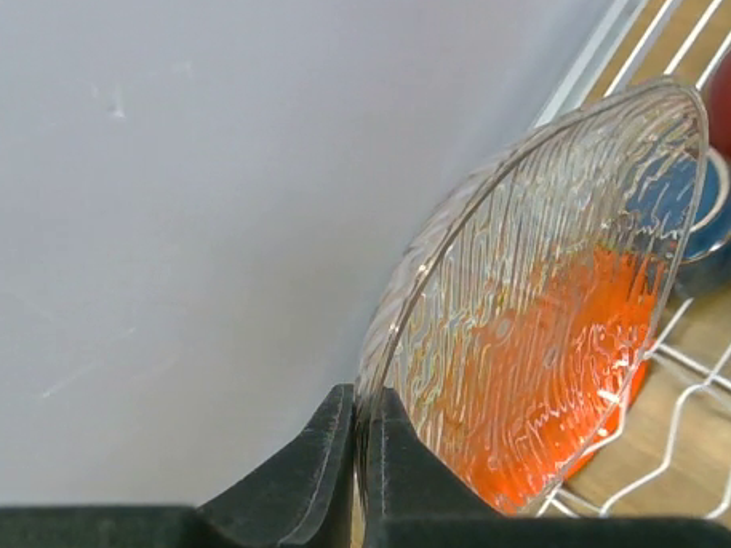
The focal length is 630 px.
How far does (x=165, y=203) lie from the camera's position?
30.7cm

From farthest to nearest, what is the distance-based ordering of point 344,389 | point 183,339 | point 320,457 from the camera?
point 183,339, point 344,389, point 320,457

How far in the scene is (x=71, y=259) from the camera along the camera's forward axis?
288 millimetres

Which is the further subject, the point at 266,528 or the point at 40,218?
the point at 40,218

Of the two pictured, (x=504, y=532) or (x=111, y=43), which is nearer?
(x=504, y=532)

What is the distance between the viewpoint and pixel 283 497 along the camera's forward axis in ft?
0.266

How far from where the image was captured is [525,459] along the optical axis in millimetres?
205

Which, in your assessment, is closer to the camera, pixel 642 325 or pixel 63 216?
pixel 642 325

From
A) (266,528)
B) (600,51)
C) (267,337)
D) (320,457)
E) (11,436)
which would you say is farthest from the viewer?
(600,51)

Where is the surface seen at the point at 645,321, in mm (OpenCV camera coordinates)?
(99, 17, 216)

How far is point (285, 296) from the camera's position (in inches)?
15.52

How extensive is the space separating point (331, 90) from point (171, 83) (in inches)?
3.63

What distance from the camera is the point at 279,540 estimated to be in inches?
2.45

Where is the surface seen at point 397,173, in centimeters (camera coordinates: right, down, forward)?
(2.1, -6.5, 41.2)

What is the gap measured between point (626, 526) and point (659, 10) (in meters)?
0.487

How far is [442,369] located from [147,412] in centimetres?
24.9

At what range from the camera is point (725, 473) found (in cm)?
32.5

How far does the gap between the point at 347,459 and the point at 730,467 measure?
309 millimetres

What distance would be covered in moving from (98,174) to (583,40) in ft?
1.197

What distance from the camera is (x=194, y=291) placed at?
34.3cm

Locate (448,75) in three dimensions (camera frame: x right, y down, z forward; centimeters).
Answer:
(5.3, -12.5, 40.4)

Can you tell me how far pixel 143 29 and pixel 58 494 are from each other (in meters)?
0.247

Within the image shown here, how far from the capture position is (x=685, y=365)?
35.2 centimetres
